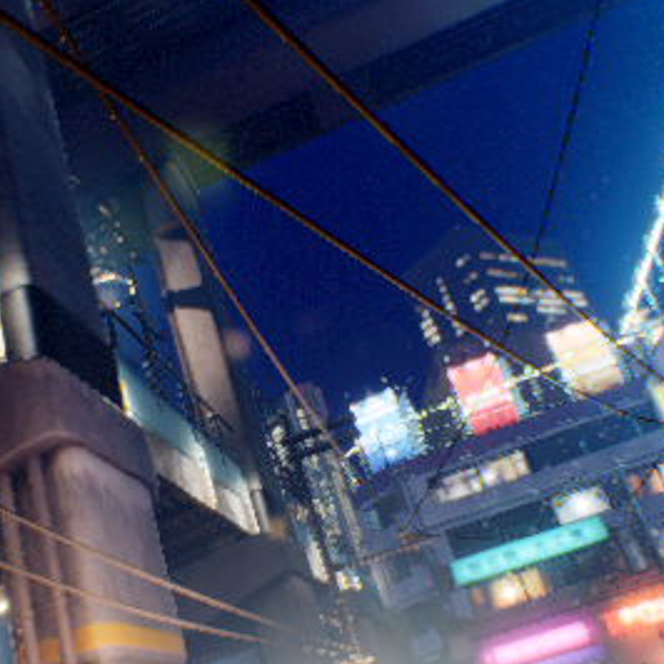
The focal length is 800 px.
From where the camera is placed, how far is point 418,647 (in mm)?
40675

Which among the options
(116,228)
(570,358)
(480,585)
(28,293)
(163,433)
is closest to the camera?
(28,293)

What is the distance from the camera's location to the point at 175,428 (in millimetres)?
20345

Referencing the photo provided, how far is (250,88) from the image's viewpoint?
1166 inches

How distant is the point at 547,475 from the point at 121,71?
2798 centimetres

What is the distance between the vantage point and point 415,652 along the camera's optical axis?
134ft

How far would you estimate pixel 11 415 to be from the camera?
11432 mm

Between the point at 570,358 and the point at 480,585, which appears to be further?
the point at 570,358

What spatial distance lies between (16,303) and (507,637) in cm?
3381

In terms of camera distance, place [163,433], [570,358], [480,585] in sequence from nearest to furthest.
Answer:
[163,433] < [480,585] < [570,358]

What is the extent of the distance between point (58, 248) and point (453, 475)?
106ft

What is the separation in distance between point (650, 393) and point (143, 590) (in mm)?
23025

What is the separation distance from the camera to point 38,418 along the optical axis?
11419 mm

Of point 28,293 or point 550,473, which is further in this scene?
point 550,473

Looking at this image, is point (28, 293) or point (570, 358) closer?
point (28, 293)

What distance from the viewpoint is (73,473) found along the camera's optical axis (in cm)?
1159

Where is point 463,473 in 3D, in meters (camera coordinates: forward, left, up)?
(43.36, -6.94, -7.90)

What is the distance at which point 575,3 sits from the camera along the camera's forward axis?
34.2m

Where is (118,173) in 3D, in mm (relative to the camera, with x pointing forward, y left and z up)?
(30821, 8205, 5769)

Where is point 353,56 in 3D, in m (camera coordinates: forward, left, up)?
(30.03, -0.56, 9.38)

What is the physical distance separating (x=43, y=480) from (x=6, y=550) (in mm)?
1184

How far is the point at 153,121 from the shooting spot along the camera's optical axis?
3.32 metres

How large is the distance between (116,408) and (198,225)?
18879mm
